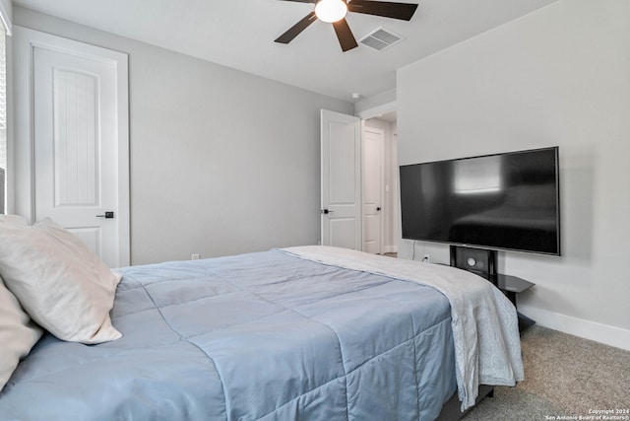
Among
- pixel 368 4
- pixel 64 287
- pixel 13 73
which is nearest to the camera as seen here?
pixel 64 287

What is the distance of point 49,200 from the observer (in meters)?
2.62

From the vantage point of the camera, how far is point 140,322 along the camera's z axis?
99cm

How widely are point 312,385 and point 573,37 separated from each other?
320 cm

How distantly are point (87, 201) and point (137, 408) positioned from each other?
2.82 m

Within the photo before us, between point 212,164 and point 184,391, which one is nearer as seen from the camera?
point 184,391

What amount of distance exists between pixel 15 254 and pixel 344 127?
13.5ft

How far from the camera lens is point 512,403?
62.7 inches

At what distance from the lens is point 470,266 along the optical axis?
9.72 feet

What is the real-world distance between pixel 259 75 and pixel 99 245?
2590mm

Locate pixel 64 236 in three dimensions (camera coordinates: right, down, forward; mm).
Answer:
(-1032, 105, 1244)

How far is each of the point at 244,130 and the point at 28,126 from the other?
196 cm

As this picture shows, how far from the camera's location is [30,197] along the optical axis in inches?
98.9

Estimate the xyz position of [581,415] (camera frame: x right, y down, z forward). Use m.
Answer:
(1.33, 1.02, 1.51)

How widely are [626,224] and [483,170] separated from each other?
1.02m

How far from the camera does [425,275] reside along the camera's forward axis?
151 cm

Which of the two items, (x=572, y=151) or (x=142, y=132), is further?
(x=142, y=132)

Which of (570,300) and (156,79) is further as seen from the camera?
(156,79)

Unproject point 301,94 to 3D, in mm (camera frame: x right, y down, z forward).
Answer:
(-186, -1622, 4219)

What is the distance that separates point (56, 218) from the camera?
8.68ft

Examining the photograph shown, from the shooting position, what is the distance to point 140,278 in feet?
5.11

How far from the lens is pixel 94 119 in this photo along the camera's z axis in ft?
9.24

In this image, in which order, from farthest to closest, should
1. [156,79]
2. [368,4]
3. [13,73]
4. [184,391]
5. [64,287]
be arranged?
[156,79] > [13,73] > [368,4] > [64,287] > [184,391]
